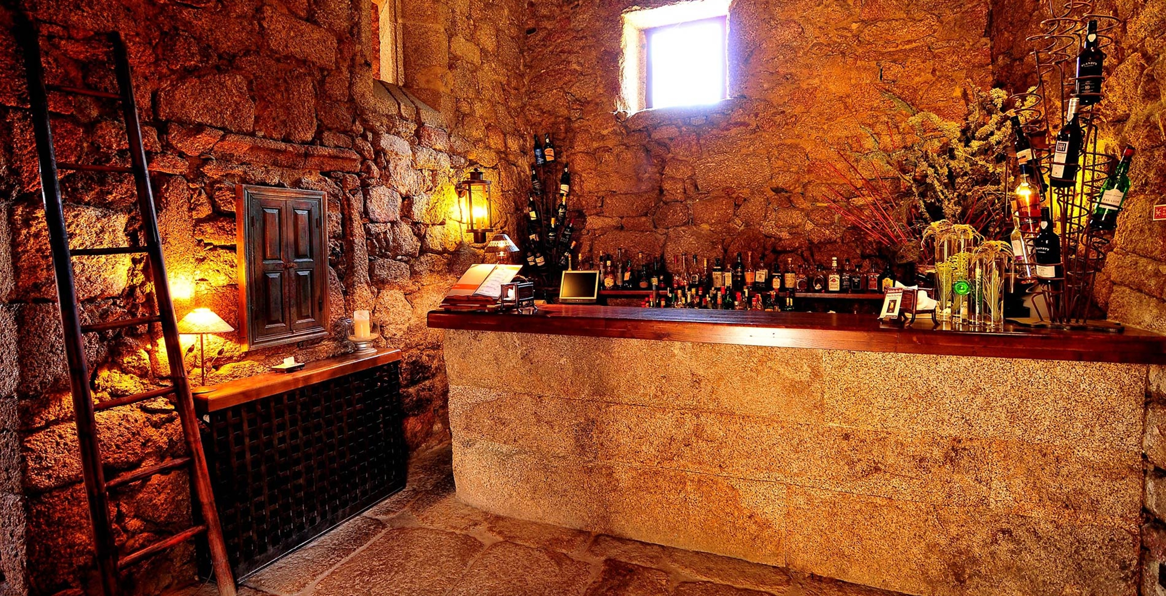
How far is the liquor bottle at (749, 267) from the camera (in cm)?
432.8
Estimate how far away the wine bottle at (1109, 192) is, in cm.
209.6
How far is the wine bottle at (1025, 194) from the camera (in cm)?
213.9
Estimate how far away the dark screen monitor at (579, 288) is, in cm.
462.1
